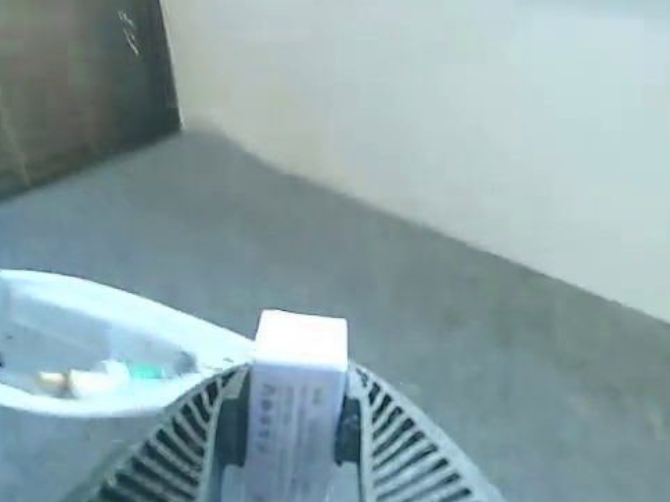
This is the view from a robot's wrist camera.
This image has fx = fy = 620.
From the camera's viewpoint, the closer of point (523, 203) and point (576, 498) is point (576, 498).
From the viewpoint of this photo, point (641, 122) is 17.0in away.
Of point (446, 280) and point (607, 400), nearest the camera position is point (607, 400).
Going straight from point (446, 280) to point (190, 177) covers 12.3in.
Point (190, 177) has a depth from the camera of 26.7in.
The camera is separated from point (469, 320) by 18.8in.
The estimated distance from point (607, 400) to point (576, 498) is 3.4in.
